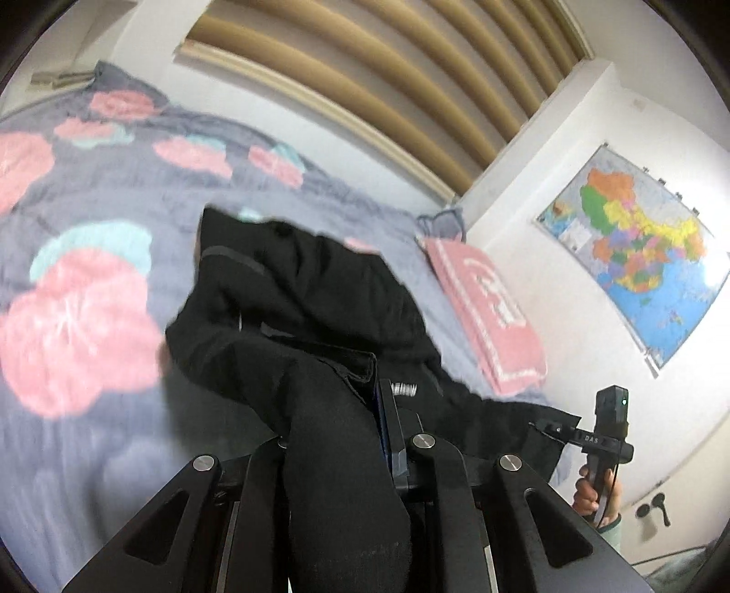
Where in the image do you see the large black jacket, and how far from the camera (in meters)?
(315, 301), 0.360 meters
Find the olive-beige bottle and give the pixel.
Not visible
